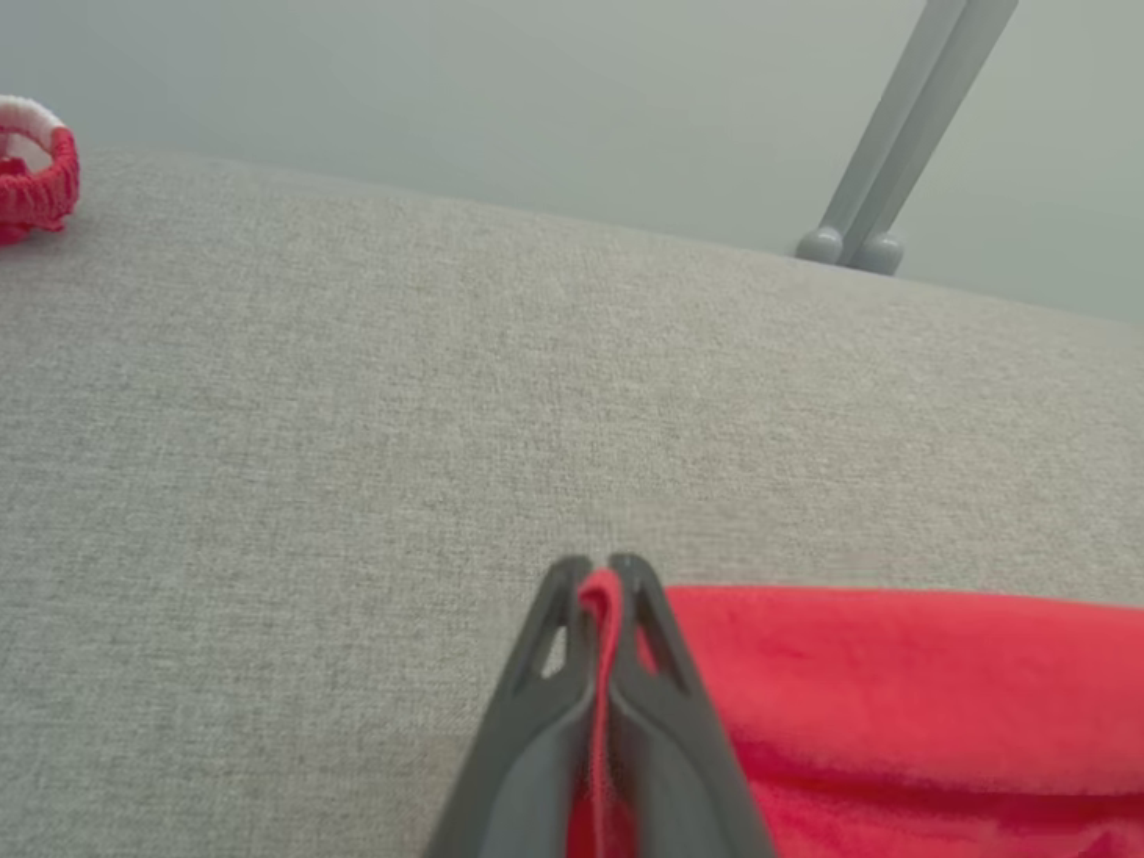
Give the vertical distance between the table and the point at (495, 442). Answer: It's 0.000 meters up.
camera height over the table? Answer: The camera is at 0.155 meters.
